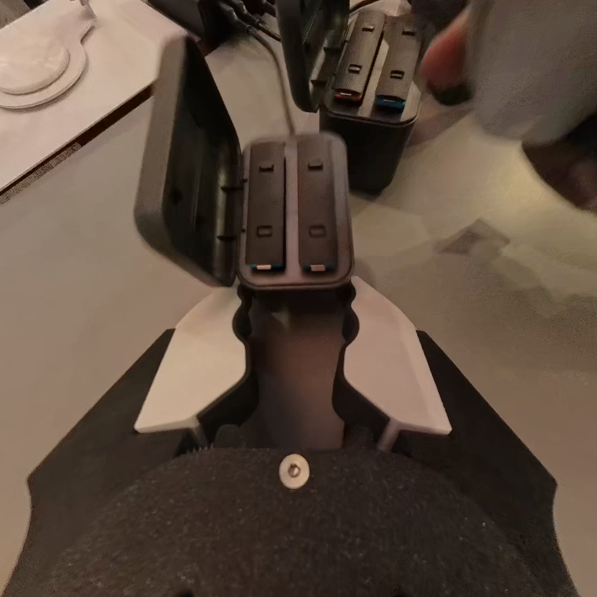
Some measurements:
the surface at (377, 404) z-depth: 6.6 cm.
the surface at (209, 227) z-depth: 10.0 cm.
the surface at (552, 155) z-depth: 8.5 cm.
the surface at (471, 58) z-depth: 6.1 cm.
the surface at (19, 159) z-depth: 18.5 cm.
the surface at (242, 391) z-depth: 7.0 cm.
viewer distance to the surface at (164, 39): 21.1 cm.
